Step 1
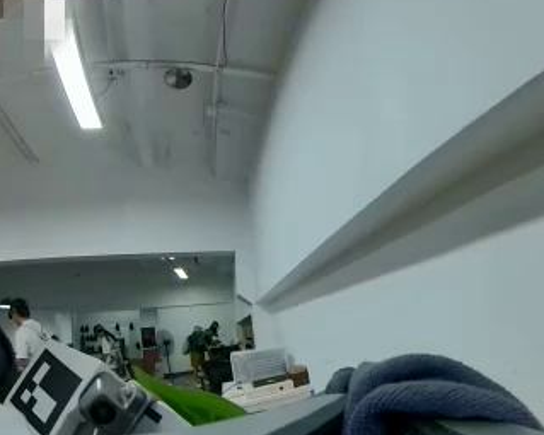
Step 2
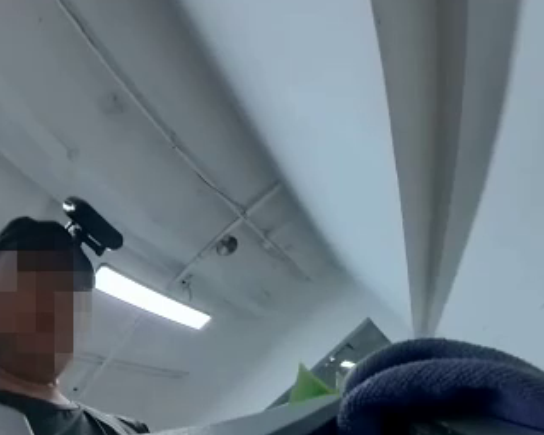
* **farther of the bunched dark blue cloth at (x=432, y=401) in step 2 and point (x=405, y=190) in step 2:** Point (x=405, y=190) in step 2.
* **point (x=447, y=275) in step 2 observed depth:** 39.5 in.
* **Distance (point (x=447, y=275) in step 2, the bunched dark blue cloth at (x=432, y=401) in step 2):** 48.4 in.
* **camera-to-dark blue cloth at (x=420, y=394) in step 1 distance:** 2.3 in.
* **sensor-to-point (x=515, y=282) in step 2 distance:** 22.1 in.
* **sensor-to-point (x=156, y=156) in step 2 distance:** 80.8 in.
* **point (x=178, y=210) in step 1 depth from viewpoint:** 132.3 in.
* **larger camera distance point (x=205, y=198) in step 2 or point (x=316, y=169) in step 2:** Point (x=205, y=198) in step 2.
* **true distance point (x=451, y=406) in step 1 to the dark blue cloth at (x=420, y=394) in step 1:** 0.4 in.
